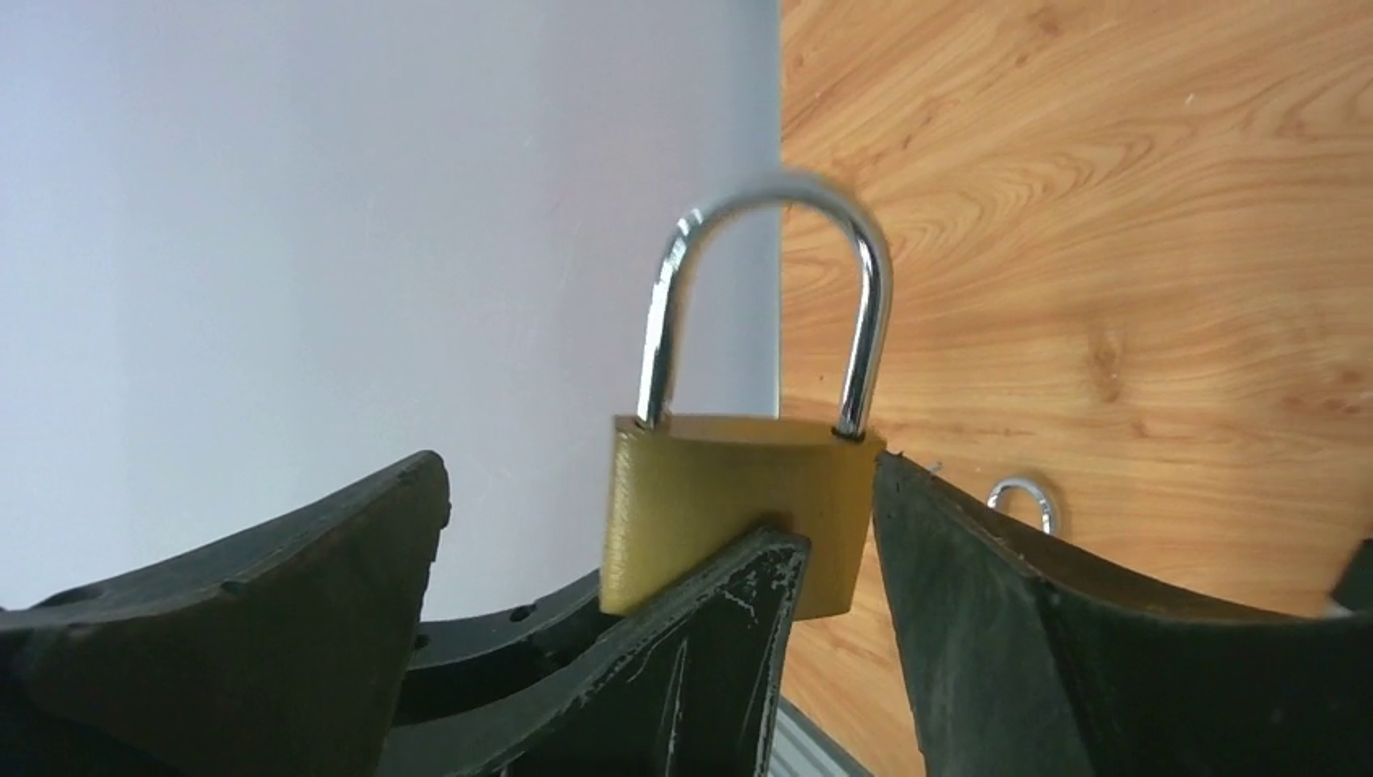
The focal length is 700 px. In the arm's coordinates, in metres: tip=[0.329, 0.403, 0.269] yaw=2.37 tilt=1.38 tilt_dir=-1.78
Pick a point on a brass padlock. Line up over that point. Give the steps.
Brass padlock: pixel (713, 473)
Going straight down, the gripper lands at: (776, 467)
Error right in the image: about -0.006 m
Error up in the image: about -0.001 m
Image right, in the arm's axes = (cos(yaw), sin(yaw)) = (cos(2.37), sin(2.37)) = (-0.717, 0.697)
Image up, in the arm's axes = (-sin(yaw), cos(yaw)) = (-0.697, -0.717)
Move = error right * image right + error up * image up = -0.006 * (-0.717, 0.697) + (-0.001) * (-0.697, -0.717) = (0.005, -0.003) m
New position = tip + move = (0.329, 0.403) + (0.005, -0.003) = (0.334, 0.400) m
Distance to move = sqrt(0.005^2 + (-0.003)^2) = 0.006 m
Lined up before moving (within 0.02 m)? 0.006 < 0.02, so yes
